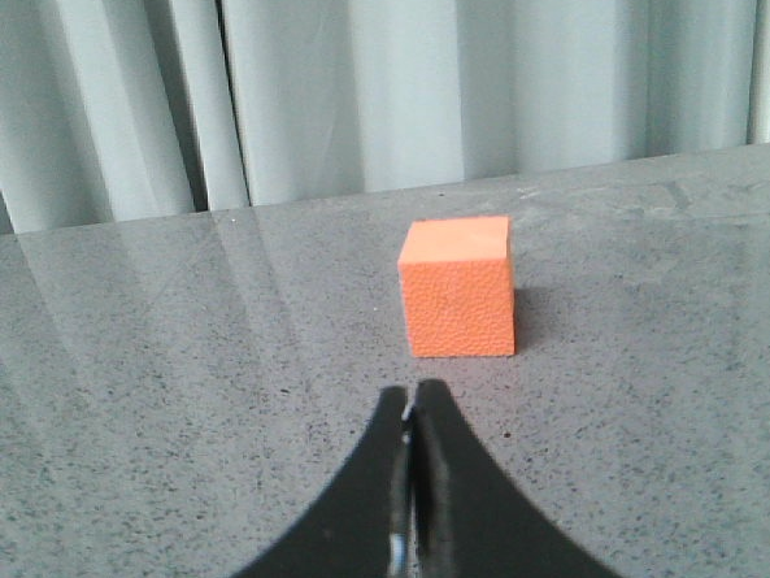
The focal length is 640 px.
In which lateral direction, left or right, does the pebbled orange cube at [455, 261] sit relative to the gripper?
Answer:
right
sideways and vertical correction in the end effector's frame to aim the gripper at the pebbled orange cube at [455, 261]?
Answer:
1.8 centimeters right, 4.9 centimeters down
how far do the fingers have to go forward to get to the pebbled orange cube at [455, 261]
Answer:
21.6 centimeters
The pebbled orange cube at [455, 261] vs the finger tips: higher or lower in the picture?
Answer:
higher
